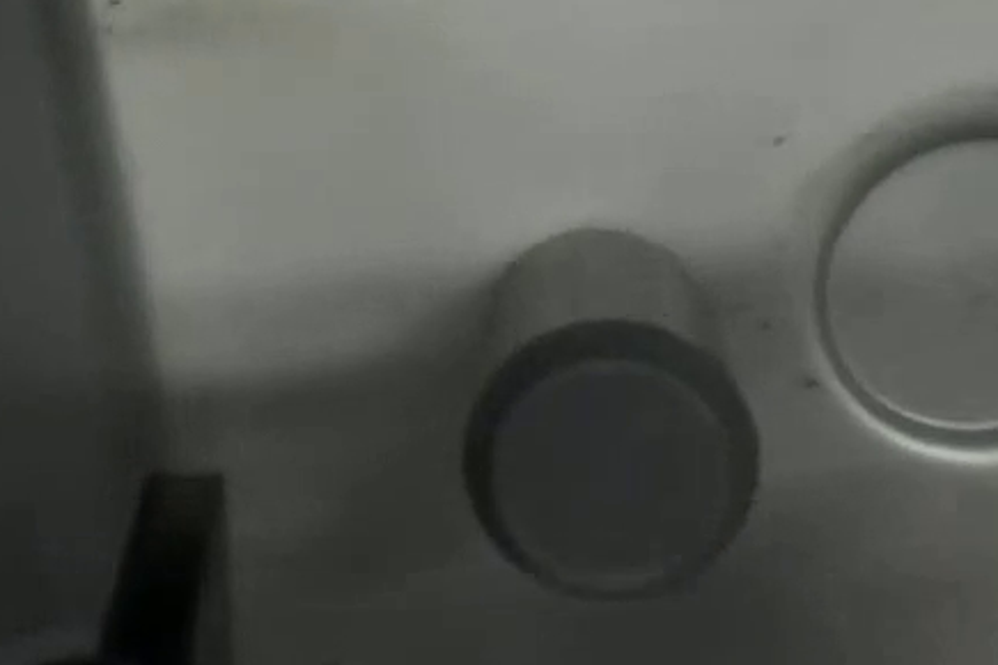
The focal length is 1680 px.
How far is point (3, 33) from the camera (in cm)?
17.9
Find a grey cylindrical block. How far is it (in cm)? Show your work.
Position in the image: (616, 452)
Opposite edges: (482, 389), (758, 447)
Span in the image = √((758 - 482)² + (447 - 389)²) = 282 px
Physical span ≈ 2.4 cm
Depth = focal length · physical span / span in the image = 1680 · 2.4 / 282 = 14.3 cm
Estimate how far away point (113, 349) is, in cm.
19.9
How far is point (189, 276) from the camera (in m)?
0.204
